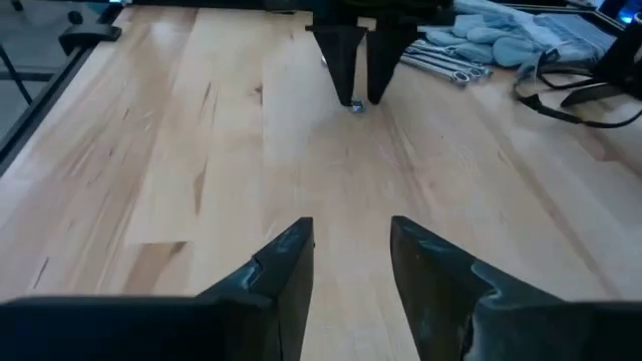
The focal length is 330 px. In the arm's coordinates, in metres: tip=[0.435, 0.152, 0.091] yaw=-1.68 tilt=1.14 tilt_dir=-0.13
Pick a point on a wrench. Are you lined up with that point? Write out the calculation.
Wrench: pixel (459, 79)
Where the gripper would land, going straight down: (329, 337)
Gap right in the image ≈ 0.153 m
Gap up in the image ≈ 0.281 m
Image right, in the arm's axes = (cos(yaw), sin(yaw)) = (cos(-1.68), sin(-1.68)) = (-0.109, -0.994)
Image up, in the arm's axes = (-sin(yaw), cos(yaw)) = (0.994, -0.109)
Move = gap right × image right + gap up × image up = 0.153 × (-0.109, -0.994) + 0.281 × (0.994, -0.109) = (0.263, -0.183) m
Target = tip + move = (0.435, 0.152) + (0.263, -0.183) = (0.698, -0.031) m
Distance to move = √(0.263² + (-0.183)²) = 0.320 m
Lined up (within 0.02 m)? 0.320 ≥ 0.02, so no
